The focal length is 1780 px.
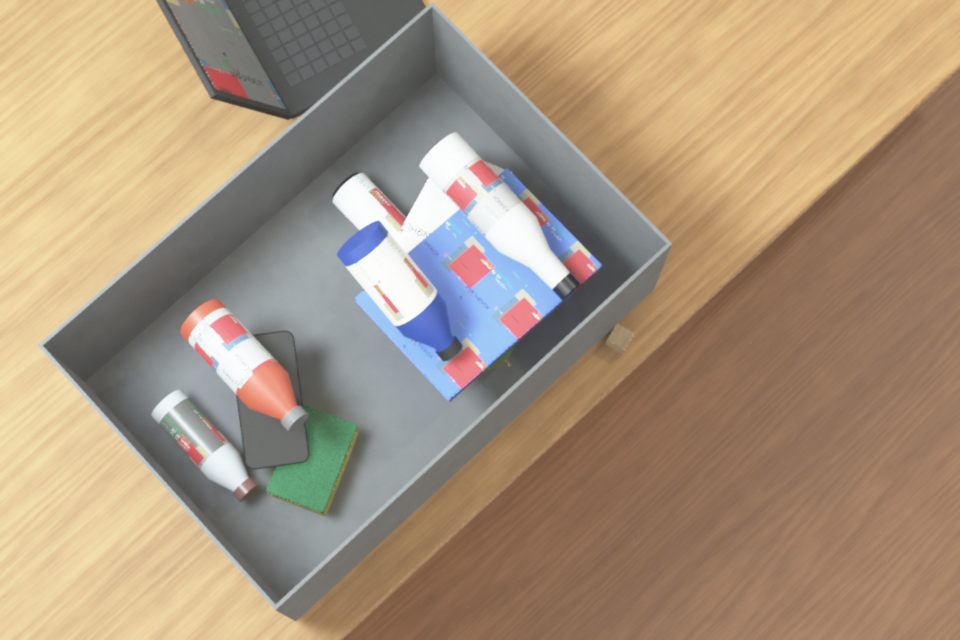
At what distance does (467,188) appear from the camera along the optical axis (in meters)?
2.07

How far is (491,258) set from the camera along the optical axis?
211.6cm

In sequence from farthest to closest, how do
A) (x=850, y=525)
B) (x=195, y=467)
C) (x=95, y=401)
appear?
(x=850, y=525) → (x=195, y=467) → (x=95, y=401)

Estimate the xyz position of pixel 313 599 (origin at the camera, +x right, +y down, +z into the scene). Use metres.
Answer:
(-0.196, 0.329, 2.095)

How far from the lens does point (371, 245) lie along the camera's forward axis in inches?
78.43

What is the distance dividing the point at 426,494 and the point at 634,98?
58.1 cm

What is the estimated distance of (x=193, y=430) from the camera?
2.13 m

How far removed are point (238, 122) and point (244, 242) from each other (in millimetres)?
160

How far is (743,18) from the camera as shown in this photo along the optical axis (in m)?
2.31

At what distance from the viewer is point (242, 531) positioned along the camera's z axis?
7.075 ft

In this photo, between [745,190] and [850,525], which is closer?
[745,190]

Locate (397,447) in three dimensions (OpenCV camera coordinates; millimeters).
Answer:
(-101, 156, 2179)

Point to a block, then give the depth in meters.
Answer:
[620,338], 2.186 meters

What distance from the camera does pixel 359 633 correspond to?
8.946 feet

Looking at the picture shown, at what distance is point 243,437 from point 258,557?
15.1 centimetres

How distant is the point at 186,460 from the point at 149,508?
0.07m

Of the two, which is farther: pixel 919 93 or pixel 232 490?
pixel 919 93

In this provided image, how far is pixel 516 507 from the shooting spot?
2769 millimetres
